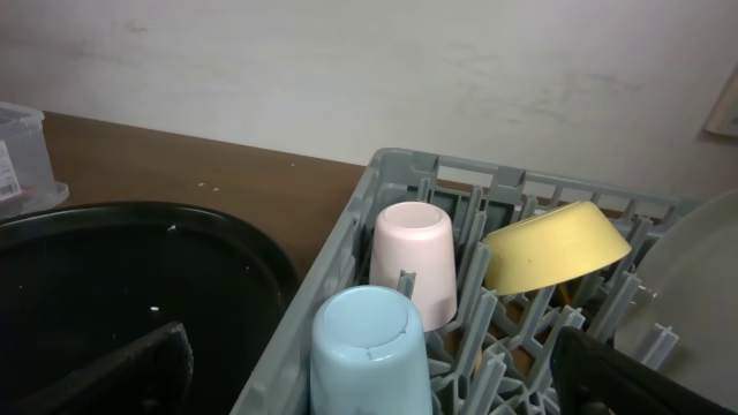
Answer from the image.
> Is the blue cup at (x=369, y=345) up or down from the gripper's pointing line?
down
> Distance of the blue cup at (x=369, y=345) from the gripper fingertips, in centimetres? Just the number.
9
